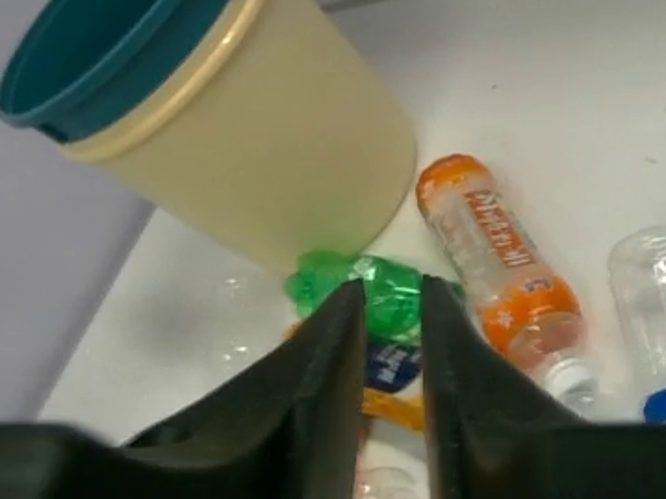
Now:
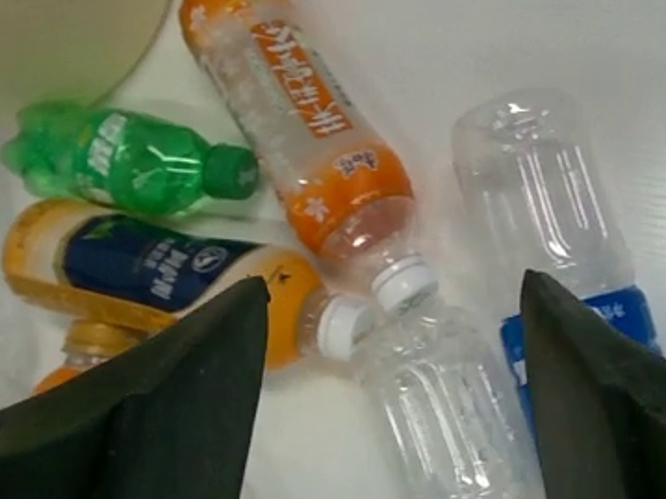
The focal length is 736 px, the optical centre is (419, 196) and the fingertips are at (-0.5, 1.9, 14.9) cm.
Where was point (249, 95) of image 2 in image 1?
[461, 240]
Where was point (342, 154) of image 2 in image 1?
[526, 279]
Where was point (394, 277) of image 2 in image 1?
[560, 372]
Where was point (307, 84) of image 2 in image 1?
[503, 232]
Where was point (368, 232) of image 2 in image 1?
[543, 338]
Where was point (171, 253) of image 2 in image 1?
[396, 351]
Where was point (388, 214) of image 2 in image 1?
[561, 329]
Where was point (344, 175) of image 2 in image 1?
[526, 294]
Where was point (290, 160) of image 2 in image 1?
[487, 284]
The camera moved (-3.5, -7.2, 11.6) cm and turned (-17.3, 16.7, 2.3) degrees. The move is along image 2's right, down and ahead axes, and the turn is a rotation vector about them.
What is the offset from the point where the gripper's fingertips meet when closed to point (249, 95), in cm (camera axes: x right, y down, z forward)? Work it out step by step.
Match in image 1: (461, 240)
Lens distortion: small
Without the rotation = (461, 240) rotated by (17.3, -16.7, -2.3) degrees = (237, 13)
Disparity in y = 13 - 95 = -82 px
Pixels from centre = 13 - 196 = -183 px
Depth = (focal length * move down - pixels from centre * move ahead) / disparity = (736 * (-7.2) - (-183) * 11.6) / (-82) = (-5299.2 - (-2122.8)) / (-82) = -3176.4 / (-82) = 38.7 cm
Right of the camera = (x - centre x) * depth / focal length = (249 - 419) * 38.7 / 736 = -8.9 cm
Down from the camera = (y - centre y) * depth / focal length = (95 - 196) * 38.7 / 736 = -5.3 cm
From the fingertips = (right, down, depth) - fingertips = (-8.9, -5.3, 38.7) - (-0.5, 1.9, 14.9) = (-8.4, -7.2, 23.8) cm
Between the fingers? no
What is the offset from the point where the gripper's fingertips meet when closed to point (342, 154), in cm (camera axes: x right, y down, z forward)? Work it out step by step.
Match in image 1: (526, 279)
Lens distortion: small
Without the rotation = (526, 279) rotated by (17.3, -16.7, -2.3) degrees = (307, 53)
Disparity in y = 53 - 154 = -101 px
Pixels from centre = 53 - 196 = -143 px
Depth = (focal length * move down - pixels from centre * move ahead) / disparity = (736 * (-7.2) - (-143) * 11.6) / (-101) = (-5299.2 - (-1658.8)) / (-101) = -3640.4 / (-101) = 36.0 cm
Right of the camera = (x - centre x) * depth / focal length = (342 - 419) * 36.0 / 736 = -3.8 cm
Down from the camera = (y - centre y) * depth / focal length = (154 - 196) * 36.0 / 736 = -2.1 cm
From the fingertips = (right, down, depth) - fingertips = (-3.8, -2.1, 36.0) - (-0.5, 1.9, 14.9) = (-3.3, -4.0, 21.1) cm
Between the fingers? no
